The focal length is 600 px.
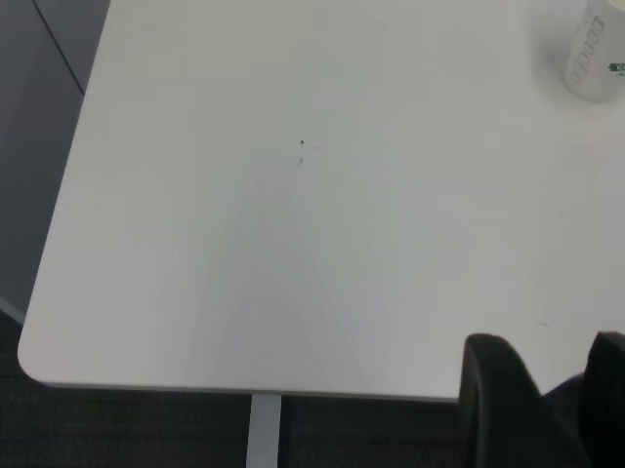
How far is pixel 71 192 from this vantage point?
1.798 ft

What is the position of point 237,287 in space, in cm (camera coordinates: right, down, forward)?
(-6.8, 3.9, 50.3)

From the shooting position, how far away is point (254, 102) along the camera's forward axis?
591 mm

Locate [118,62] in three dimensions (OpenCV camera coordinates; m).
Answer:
(-0.205, -0.183, 0.617)

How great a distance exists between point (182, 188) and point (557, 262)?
13.18 inches

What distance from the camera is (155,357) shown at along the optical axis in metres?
0.478

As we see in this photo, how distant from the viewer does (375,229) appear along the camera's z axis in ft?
1.723

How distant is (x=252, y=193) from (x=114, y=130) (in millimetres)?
154

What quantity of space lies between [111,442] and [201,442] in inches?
7.31

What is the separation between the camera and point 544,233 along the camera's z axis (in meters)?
0.520

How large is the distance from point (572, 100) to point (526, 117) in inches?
1.98

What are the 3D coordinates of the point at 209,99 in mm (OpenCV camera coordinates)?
(-108, -140, 594)

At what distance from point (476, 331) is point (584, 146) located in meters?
0.216

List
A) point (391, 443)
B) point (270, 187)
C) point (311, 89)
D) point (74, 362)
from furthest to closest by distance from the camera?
point (391, 443) > point (311, 89) > point (270, 187) > point (74, 362)

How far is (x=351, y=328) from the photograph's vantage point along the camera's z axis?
48.5 centimetres

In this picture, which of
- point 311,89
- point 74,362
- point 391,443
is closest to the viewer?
point 74,362

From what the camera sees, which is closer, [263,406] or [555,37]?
[555,37]

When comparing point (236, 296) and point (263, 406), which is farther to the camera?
point (263, 406)

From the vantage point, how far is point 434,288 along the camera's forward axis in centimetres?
49.9

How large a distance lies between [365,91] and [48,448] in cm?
105.9

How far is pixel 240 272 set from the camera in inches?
20.03

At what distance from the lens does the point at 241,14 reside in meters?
0.645

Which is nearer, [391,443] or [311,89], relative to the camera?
[311,89]
